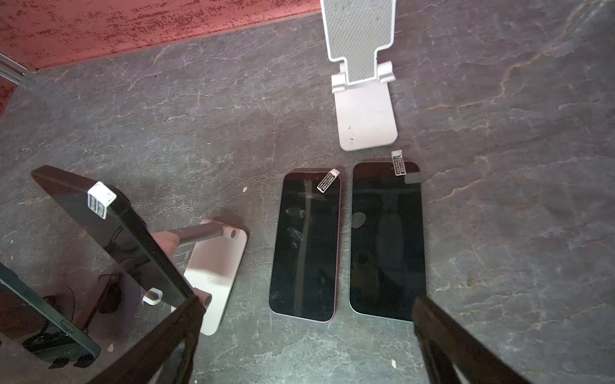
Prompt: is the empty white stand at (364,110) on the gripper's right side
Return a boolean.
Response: true

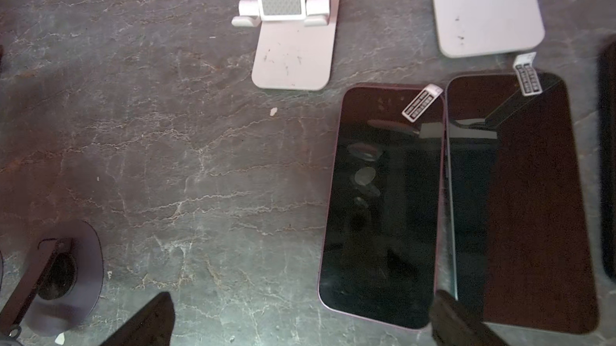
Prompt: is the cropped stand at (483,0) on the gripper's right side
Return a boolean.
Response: true

